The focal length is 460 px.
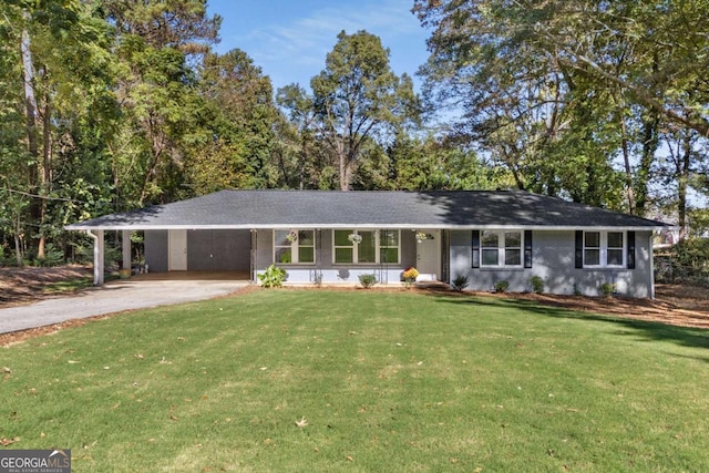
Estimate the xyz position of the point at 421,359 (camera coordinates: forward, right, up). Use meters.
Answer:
(6.85, 0.99, -1.82)

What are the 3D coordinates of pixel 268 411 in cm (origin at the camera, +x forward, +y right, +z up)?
(479, -89, -181)

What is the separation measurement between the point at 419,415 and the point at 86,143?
1024 inches

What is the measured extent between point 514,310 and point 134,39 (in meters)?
22.7

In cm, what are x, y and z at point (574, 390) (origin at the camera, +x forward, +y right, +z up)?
(549, 260, -182)

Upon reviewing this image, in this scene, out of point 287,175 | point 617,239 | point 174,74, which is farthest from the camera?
point 287,175

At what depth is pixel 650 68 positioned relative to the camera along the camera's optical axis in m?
18.9

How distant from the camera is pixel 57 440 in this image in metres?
4.07

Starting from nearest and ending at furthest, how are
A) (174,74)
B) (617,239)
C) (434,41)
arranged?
(617,239)
(434,41)
(174,74)

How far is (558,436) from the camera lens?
13.9 feet

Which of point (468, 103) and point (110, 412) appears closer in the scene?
point (110, 412)

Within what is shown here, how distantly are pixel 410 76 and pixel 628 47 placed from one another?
21.5m

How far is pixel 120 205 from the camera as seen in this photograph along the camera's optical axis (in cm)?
2608

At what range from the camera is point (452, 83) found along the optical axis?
23.8 m

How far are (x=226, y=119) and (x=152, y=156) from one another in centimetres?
853

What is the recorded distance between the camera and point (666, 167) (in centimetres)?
2570

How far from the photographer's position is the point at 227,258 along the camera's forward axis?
22.2 meters

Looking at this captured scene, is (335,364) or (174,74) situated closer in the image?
(335,364)

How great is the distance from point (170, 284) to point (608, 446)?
15881 mm

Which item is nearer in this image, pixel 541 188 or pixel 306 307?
pixel 306 307

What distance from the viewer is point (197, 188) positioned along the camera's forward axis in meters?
30.5

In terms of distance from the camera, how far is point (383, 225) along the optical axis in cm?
1673

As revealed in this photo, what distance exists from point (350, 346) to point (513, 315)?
219 inches
